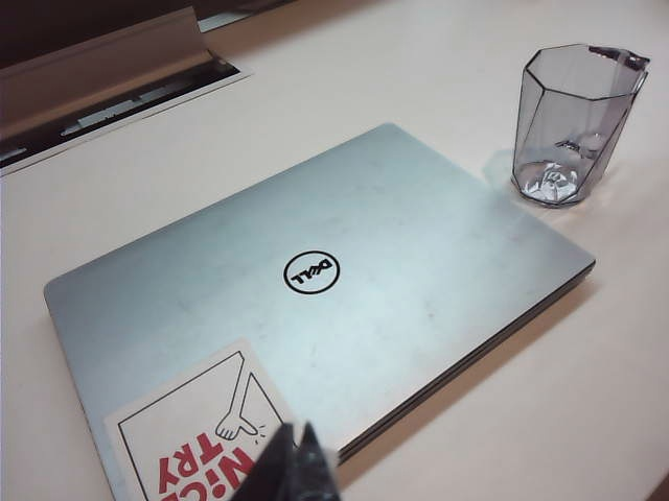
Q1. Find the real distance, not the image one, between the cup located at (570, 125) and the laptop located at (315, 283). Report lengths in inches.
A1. Looks like 8.2 inches.

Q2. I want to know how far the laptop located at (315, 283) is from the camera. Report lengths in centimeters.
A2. I'd estimate 32.8 centimeters.

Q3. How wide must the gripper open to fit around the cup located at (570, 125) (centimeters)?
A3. About 7.4 centimeters across.

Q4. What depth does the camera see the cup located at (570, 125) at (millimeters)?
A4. 330 millimeters, roughly.

